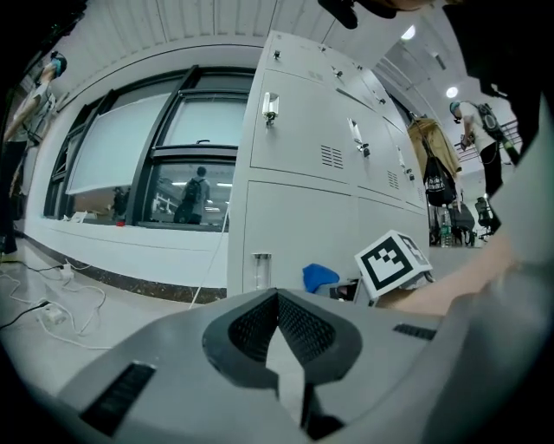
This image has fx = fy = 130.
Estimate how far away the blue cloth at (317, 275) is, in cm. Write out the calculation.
Actual size ≈ 6.0 cm
Edges: (303, 282), (330, 269)
Size in pixels = √((330 − 303)² + (282 − 269)²) = 30 px
Depth = focal length × actual size / size in pixels = 130 × 6.0 / 30 = 26.0 cm
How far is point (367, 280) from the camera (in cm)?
14.1
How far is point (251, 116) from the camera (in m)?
0.277
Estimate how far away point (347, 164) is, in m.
0.327
